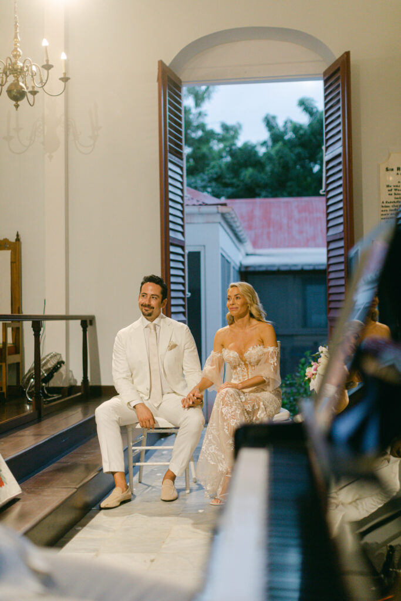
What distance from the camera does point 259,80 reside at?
5355 millimetres

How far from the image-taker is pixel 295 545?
547 millimetres

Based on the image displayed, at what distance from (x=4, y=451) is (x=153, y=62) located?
141 inches

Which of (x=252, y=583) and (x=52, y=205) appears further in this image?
(x=52, y=205)

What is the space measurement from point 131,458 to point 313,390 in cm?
117

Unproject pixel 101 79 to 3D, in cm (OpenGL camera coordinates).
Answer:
(-90, 200, -512)

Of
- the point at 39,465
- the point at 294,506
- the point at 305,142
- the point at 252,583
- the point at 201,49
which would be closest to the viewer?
the point at 252,583

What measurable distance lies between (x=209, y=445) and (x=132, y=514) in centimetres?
60

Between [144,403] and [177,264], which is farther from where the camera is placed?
[177,264]

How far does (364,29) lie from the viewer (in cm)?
485

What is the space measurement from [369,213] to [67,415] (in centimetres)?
299

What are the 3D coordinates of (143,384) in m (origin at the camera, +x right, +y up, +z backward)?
(-0.37, -0.54, -3.64)

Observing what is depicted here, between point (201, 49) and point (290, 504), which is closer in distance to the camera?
point (290, 504)

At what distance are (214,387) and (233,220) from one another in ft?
14.0

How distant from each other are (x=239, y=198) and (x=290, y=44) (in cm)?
1308

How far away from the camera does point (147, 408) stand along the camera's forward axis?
342 cm

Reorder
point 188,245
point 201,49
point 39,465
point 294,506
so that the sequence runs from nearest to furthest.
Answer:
1. point 294,506
2. point 39,465
3. point 201,49
4. point 188,245

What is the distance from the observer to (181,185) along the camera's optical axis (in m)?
5.20

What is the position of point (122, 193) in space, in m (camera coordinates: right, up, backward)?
(-0.71, 0.97, -5.12)

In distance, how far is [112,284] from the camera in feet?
16.9

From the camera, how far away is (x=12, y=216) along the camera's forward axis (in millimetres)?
5227

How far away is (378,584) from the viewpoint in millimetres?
494

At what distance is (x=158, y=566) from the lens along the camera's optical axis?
2.35m
